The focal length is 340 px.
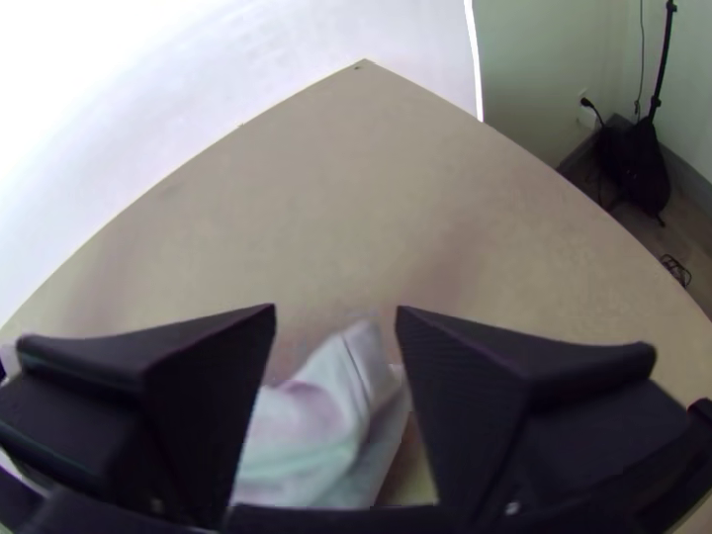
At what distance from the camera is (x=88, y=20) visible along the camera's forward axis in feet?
0.727

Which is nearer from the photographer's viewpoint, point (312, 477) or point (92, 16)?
point (312, 477)

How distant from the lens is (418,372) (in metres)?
0.090

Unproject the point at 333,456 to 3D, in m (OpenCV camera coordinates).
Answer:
(-0.010, 0.102, 0.162)

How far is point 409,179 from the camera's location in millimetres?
269

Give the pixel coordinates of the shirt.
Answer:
[323,419]

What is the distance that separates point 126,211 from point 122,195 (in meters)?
0.038

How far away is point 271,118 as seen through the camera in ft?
1.257

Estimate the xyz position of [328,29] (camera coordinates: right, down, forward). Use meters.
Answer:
(-0.035, -0.332, 0.391)

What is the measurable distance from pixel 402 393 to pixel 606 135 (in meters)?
1.430

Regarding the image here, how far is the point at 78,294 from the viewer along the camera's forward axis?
330 millimetres

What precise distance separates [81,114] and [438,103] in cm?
44.0

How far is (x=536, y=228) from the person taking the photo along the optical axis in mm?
214

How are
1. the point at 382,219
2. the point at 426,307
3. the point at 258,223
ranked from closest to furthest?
the point at 426,307, the point at 382,219, the point at 258,223

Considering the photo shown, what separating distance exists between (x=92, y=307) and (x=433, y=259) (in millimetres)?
371

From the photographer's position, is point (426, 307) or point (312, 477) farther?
point (426, 307)

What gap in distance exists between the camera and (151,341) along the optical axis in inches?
2.12

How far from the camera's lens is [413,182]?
266mm
